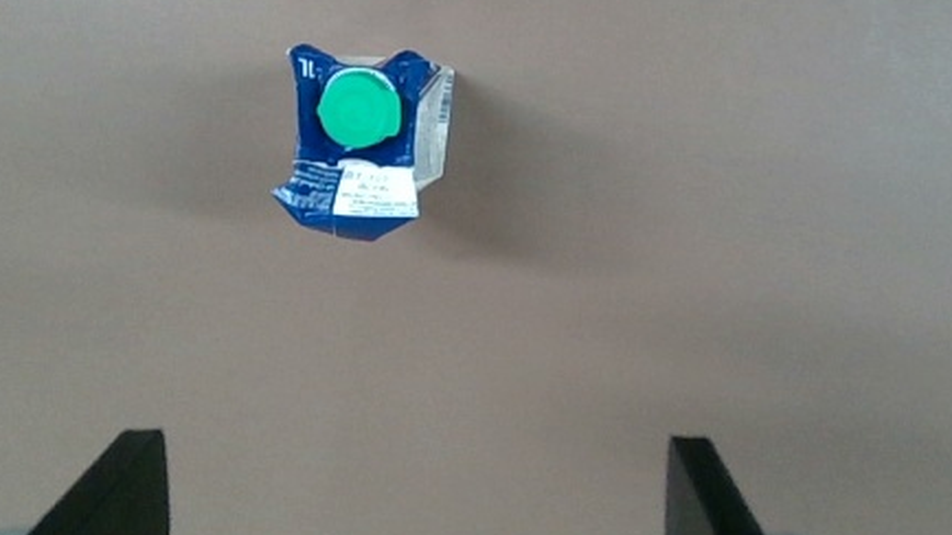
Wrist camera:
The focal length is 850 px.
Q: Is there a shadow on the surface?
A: Yes, there is.
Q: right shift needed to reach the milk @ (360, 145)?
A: No.
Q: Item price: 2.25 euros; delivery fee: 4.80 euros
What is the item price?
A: 2.25 euros
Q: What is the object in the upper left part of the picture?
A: A carton with a screw cap
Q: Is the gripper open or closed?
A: Open
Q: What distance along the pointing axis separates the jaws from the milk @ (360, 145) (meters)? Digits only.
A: 0.190
